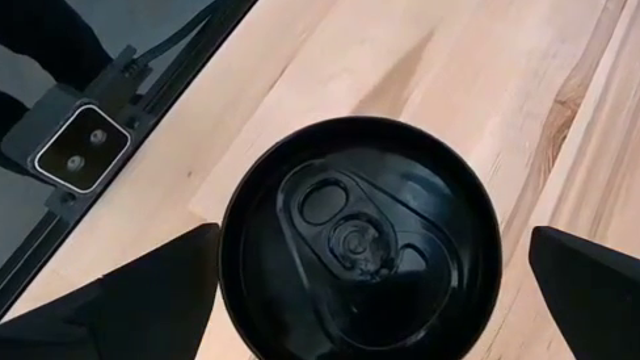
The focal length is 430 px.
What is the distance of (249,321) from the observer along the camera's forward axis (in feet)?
0.321

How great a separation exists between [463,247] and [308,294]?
3.7cm

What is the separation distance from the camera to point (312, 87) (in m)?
0.279

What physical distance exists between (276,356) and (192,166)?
7.69 inches

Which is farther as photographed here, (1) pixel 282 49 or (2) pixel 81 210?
(1) pixel 282 49

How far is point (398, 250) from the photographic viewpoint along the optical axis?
9.5 centimetres

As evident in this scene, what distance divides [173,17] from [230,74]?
118.5 cm

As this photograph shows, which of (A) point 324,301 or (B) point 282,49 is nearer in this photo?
(A) point 324,301

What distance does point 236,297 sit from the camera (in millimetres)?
98

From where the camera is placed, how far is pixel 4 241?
3.640ft

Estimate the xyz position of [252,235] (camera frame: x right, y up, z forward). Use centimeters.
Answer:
(-1.6, -1.3, 10.3)

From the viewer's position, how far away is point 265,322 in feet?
0.322

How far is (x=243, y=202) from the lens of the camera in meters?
0.103

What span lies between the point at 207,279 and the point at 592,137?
0.796 feet

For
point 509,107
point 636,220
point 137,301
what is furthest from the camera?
point 509,107

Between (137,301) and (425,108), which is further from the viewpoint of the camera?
(425,108)

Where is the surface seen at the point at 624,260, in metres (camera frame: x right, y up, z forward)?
(0.060, -0.016, 0.080)

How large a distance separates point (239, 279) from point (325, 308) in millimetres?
22

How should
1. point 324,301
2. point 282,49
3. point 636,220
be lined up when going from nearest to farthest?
point 324,301 < point 636,220 < point 282,49

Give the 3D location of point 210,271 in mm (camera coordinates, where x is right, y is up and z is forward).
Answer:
(-25, -21, 99)

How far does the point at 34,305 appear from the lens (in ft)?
0.818

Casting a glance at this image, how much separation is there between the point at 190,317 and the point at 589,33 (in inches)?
11.77

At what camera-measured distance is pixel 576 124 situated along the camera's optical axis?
9.71 inches
